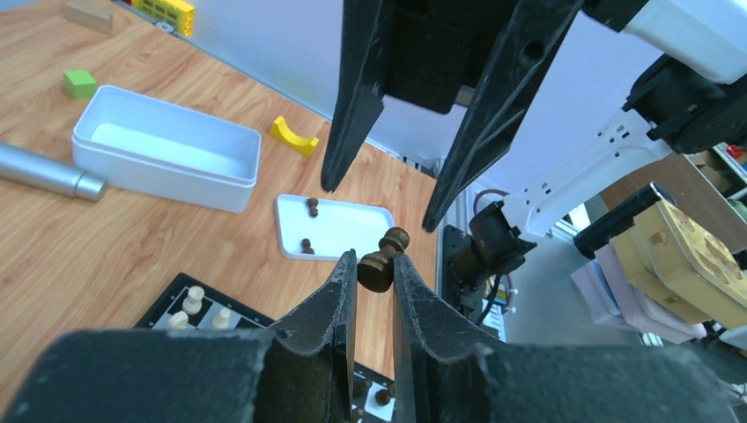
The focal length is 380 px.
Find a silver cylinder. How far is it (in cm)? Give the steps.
Pixel: (32, 169)
Endpoints: (45, 188), (54, 161)
Span in pixels = √((54 − 45)² + (188 − 161)²) = 28 px
Real span ≈ 2.9 cm
Distance from the camera = focal length × real span ÷ span in pixels = 380 × 2.9 ÷ 28 = 39.4 cm
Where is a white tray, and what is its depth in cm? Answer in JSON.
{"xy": [349, 226], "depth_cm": 57.8}
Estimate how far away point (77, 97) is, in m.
0.478
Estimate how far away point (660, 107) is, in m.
0.401
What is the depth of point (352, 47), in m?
0.157
